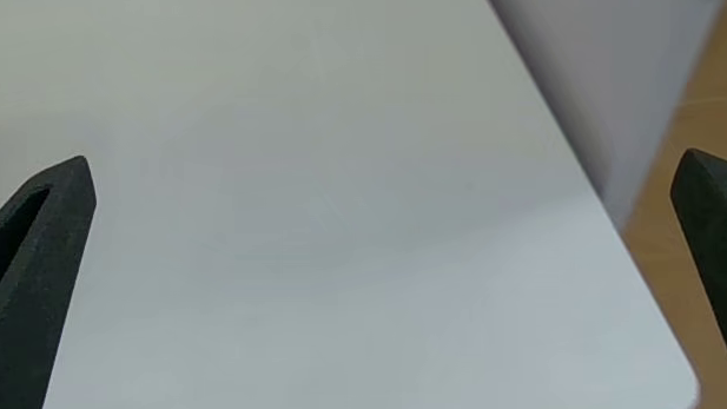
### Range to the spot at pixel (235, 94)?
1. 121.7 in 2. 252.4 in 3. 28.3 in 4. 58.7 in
3.

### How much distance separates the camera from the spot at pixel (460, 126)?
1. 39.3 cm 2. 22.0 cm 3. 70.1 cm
3.

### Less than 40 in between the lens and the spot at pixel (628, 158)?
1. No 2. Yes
2.

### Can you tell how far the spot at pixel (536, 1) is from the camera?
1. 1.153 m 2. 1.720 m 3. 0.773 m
3.

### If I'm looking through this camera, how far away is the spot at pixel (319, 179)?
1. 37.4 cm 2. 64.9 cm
2.

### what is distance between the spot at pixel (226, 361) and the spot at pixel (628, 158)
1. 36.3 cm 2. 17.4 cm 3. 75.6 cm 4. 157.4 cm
1.

